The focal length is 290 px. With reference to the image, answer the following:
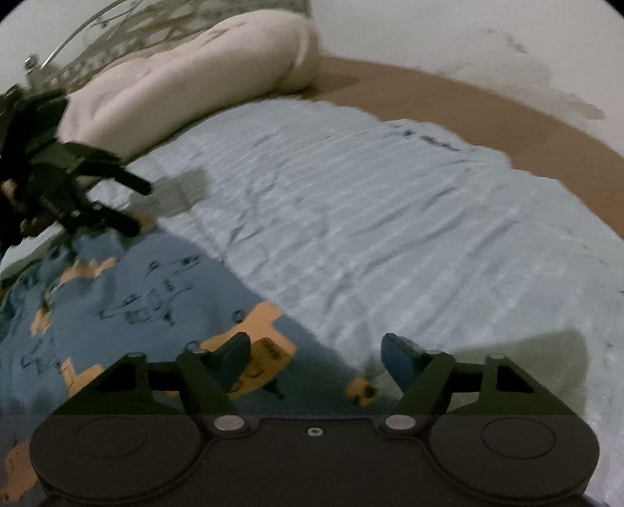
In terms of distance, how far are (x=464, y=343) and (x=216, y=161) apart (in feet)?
1.17

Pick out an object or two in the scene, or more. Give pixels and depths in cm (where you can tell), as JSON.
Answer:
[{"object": "pants", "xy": [129, 288]}, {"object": "cream pillow", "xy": [187, 82], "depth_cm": 45.0}, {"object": "light blue ribbed bedspread", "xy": [390, 218], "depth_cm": 23.1}]

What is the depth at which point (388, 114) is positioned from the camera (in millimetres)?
580

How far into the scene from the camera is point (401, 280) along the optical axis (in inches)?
7.36

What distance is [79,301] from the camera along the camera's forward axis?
0.615ft

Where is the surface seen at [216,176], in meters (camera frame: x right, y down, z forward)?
(-0.121, -0.112, 0.329)

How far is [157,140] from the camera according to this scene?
482mm

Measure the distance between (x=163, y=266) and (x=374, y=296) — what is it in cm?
16.6

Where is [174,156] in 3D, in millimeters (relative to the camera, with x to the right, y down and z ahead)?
(-228, -179, 405)

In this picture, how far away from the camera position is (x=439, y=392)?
0.07m

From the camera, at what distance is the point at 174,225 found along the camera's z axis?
269 millimetres

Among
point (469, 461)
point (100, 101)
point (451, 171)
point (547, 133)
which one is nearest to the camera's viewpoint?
point (469, 461)

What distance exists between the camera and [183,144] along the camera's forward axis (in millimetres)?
443

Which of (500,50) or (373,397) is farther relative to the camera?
(500,50)

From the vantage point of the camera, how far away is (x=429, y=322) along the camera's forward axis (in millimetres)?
162

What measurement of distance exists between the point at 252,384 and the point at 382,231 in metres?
0.15

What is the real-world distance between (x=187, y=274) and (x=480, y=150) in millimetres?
388
